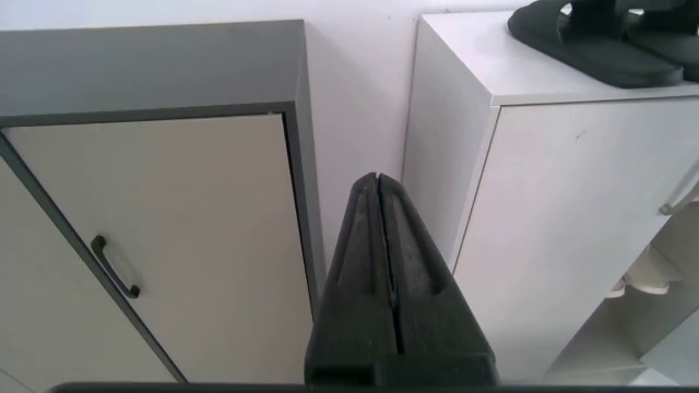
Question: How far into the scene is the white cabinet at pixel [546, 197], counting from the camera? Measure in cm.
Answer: 39.7

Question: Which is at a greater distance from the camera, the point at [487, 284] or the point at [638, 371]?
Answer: point at [638, 371]

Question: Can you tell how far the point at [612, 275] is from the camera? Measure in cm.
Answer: 49.8

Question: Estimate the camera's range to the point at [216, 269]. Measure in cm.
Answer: 44.9

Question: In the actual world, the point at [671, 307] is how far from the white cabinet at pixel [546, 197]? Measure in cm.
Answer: 50.0

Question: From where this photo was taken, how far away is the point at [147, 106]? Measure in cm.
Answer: 34.6

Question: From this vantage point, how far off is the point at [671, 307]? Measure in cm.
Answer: 65.5

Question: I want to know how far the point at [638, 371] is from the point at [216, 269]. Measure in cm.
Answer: 88.0

